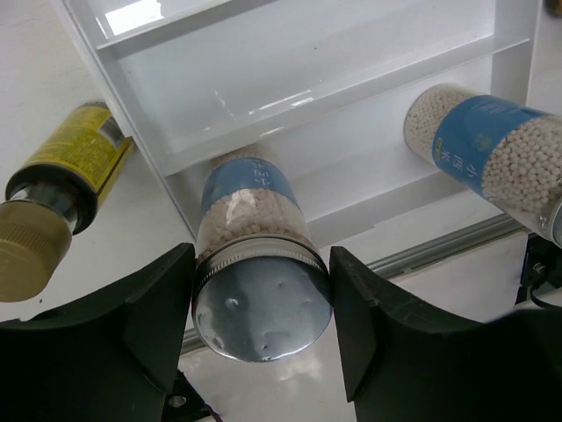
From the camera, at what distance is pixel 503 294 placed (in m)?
0.421

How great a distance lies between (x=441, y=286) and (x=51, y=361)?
408 millimetres

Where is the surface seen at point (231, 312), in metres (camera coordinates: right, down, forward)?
(-0.016, 0.037, 0.129)

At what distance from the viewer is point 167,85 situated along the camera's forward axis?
226 millimetres

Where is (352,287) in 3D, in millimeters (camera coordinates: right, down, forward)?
(24, 22, 104)

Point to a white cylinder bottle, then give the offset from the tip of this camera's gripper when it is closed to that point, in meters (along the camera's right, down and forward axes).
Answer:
(255, 207), offset (-0.004, -0.020, 0.009)

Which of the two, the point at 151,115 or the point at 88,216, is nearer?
the point at 88,216

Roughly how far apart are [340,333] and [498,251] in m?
0.339

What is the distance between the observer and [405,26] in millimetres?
238

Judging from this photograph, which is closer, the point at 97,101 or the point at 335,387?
the point at 97,101

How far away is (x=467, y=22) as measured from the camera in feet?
0.806

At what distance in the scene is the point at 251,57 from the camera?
0.749 feet

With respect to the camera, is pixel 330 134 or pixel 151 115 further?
pixel 330 134

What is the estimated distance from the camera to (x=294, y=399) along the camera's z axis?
0.451 m

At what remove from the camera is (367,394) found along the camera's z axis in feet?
0.291

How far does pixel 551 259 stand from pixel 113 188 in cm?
47.4

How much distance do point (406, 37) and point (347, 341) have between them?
8.75 inches

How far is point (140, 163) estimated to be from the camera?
0.256 metres
